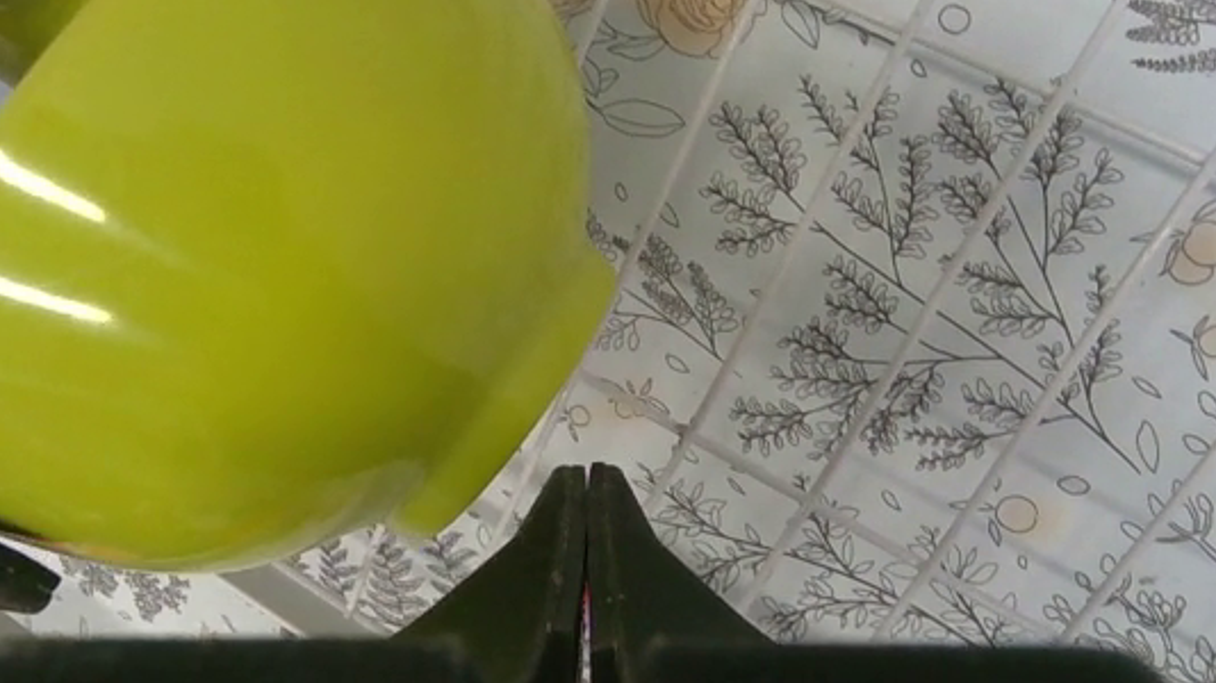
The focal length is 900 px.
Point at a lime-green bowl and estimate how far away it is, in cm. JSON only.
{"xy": [256, 281], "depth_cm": 8.4}
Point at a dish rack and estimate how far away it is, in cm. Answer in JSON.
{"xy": [952, 365], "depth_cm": 20.3}
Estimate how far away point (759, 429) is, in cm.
22.1
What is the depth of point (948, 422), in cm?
20.6
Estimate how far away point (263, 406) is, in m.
0.088
